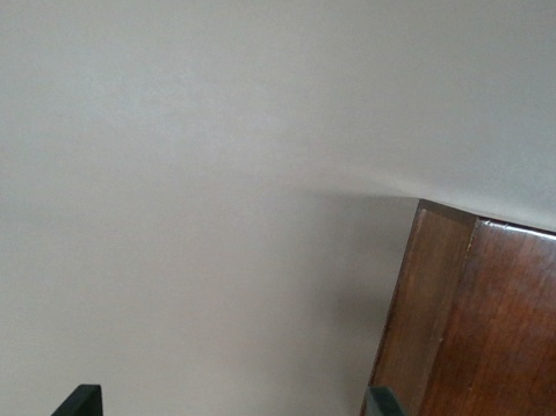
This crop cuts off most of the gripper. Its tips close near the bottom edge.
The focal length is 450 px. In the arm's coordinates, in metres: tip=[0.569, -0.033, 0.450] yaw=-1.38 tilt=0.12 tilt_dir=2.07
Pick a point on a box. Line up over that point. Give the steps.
Box: at (538, 350)
Where the gripper would land: (292, 244)
Error right in the picture ≈ 0.222 m
Error up in the picture ≈ -0.066 m
Picture right, in the arm's axes = (cos(yaw), sin(yaw)) = (cos(-1.38), sin(-1.38)) = (0.190, -0.982)
Picture up, in the arm's axes = (-sin(yaw), cos(yaw)) = (0.982, 0.190)
Move = error right * picture right + error up * picture up = 0.222 * (0.190, -0.982) + (-0.066) * (0.982, 0.190) = (-0.023, -0.231) m
Goal = tip + move = (0.569, -0.033) + (-0.023, -0.231) = (0.546, -0.264) m
Distance to move = sqrt((-0.023)^2 + (-0.231)^2) = 0.232 m
Already lined up (within 0.02 m)? 0.232 >= 0.02, so no
